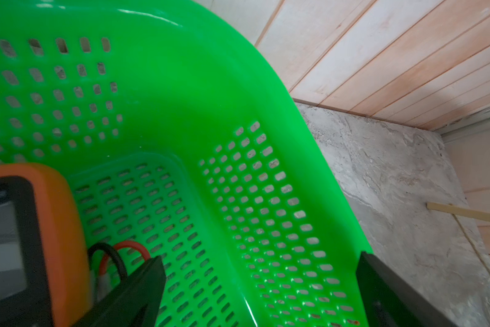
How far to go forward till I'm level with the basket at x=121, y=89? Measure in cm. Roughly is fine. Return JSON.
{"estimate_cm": 5}

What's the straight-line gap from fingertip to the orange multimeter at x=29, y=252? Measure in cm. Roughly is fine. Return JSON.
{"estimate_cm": 9}

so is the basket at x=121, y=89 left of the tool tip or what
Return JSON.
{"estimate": true}

